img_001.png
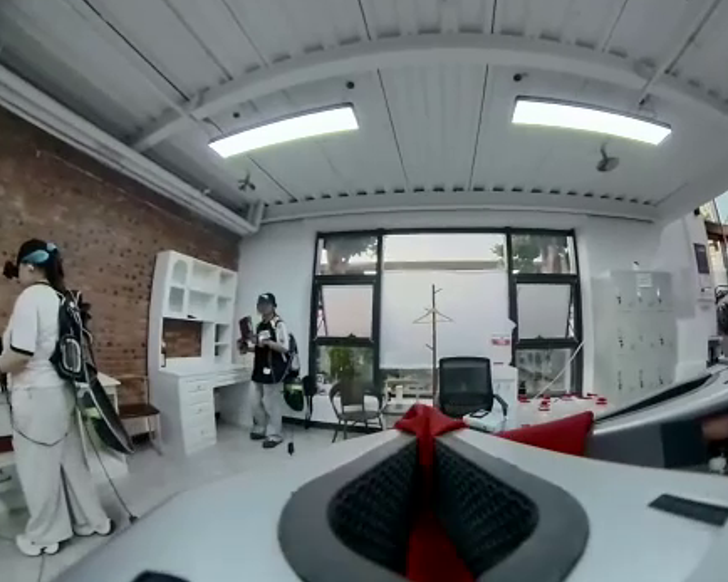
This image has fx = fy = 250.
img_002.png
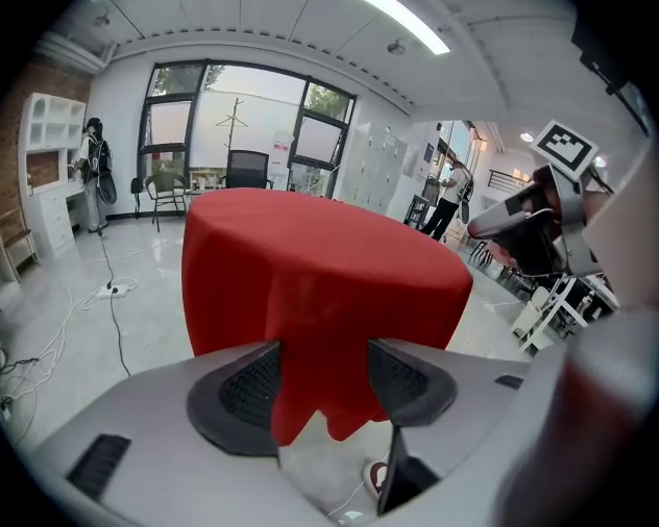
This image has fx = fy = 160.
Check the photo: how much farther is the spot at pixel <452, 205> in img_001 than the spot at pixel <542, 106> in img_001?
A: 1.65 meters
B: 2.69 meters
A

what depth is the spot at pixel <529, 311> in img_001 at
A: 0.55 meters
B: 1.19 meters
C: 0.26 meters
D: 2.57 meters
D

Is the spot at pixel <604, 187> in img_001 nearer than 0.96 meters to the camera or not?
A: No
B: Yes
A

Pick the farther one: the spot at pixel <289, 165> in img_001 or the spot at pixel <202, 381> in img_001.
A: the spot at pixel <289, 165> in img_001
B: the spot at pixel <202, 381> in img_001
A

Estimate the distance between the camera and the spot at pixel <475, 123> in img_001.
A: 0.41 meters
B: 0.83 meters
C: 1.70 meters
C

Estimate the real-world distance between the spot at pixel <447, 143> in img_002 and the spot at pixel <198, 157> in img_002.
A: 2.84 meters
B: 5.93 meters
B

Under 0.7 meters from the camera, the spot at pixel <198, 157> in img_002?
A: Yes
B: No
B

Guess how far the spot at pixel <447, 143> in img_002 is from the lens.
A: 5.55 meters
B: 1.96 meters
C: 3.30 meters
C

